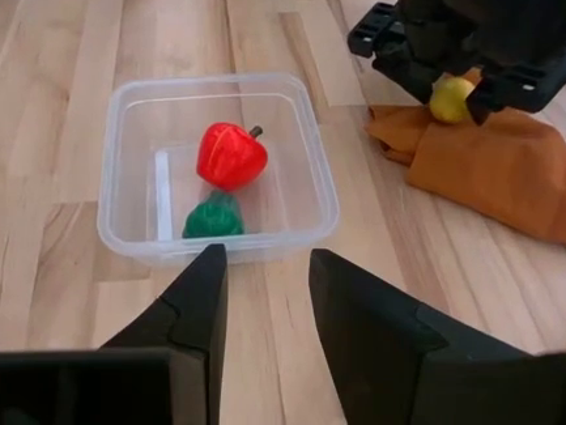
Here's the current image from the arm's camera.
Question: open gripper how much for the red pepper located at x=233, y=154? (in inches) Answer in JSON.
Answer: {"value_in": 2.3}

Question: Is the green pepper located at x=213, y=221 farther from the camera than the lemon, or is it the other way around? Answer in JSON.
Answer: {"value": "lemon"}

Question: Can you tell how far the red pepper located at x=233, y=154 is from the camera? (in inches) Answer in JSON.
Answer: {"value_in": 13.9}

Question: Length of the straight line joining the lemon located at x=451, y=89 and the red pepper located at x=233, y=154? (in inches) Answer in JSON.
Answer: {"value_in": 9.1}

